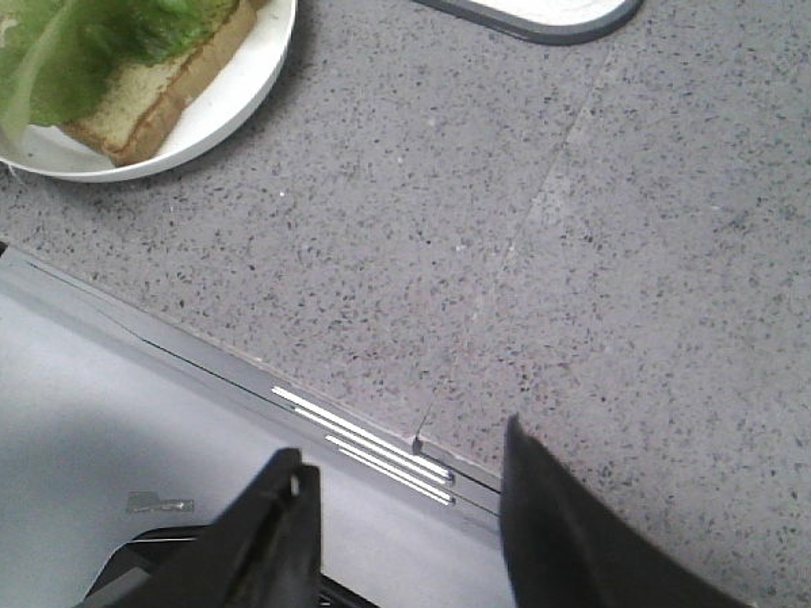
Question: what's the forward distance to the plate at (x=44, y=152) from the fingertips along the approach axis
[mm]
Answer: 237 millimeters

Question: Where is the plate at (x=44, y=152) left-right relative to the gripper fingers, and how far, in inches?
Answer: left by 7.0 inches

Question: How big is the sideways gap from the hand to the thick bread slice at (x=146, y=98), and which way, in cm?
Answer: left by 12.0 centimeters

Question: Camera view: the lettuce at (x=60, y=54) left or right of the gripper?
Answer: left

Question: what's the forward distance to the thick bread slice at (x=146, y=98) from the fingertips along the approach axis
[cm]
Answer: 22.9 centimeters

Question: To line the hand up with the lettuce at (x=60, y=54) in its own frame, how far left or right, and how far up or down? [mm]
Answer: left by 154 millimeters / up by 72 millimeters

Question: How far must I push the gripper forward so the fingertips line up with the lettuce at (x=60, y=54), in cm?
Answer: 22.3 centimeters

